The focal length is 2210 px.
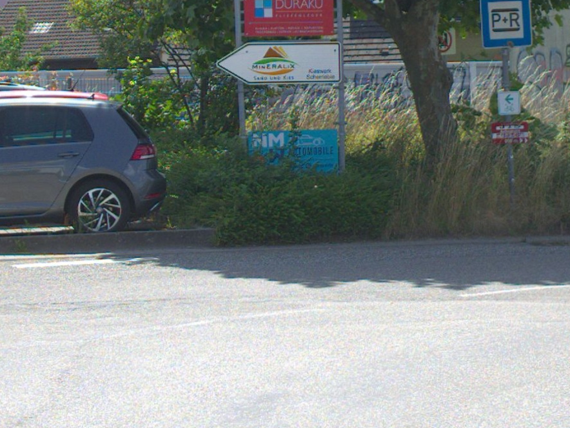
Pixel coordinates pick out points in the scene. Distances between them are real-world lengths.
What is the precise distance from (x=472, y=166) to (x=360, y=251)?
2067 mm

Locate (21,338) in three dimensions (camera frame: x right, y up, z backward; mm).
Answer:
(-1811, -851, -15170)

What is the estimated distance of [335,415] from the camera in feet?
36.8

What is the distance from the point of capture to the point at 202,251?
2206 centimetres

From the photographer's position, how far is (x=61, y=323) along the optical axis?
1628cm

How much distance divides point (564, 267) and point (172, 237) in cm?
404

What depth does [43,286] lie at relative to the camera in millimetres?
19221

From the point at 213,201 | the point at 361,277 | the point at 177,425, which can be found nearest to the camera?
the point at 177,425

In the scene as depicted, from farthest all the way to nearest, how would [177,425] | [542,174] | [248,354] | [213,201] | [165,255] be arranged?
[542,174] → [213,201] → [165,255] → [248,354] → [177,425]

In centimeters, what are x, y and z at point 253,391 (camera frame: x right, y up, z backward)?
(-18, -97, -1218)

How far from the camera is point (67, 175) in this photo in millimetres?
22356

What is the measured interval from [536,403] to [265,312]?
5.55 m

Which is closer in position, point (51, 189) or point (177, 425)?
point (177, 425)

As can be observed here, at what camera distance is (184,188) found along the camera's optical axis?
24.7 metres

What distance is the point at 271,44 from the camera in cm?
2369

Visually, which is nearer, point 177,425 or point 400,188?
point 177,425

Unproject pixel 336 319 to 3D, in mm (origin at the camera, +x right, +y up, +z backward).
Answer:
(385, -780, -16421)

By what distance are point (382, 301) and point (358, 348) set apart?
3.78 metres

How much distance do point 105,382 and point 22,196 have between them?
987cm

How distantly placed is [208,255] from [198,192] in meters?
2.35

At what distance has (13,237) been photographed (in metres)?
21.9

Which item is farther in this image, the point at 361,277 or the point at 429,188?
the point at 429,188

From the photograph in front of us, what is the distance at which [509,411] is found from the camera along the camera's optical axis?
11.4 meters
